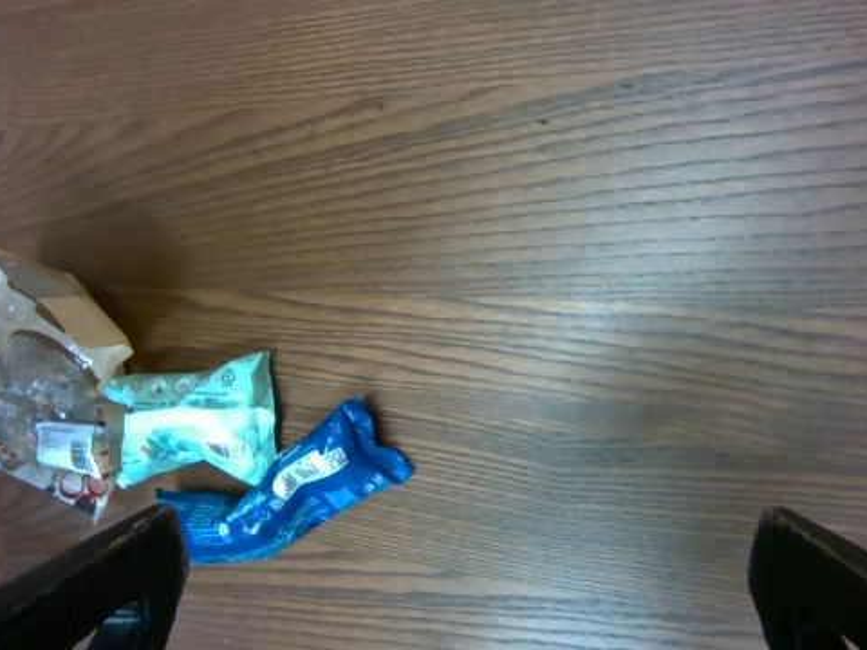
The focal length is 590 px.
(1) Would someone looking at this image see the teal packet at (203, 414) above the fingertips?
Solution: Yes.
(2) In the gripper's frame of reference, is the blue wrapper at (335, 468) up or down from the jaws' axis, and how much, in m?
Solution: Go 0.144 m down.
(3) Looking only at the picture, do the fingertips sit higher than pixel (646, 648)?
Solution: Yes.
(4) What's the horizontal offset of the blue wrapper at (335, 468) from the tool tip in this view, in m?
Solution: I'd say 0.075 m to the left.
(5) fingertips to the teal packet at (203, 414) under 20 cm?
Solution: No.
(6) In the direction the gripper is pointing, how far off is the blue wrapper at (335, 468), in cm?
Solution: Close to 19.8 cm.
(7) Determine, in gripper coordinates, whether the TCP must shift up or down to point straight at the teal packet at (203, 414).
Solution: Move down.
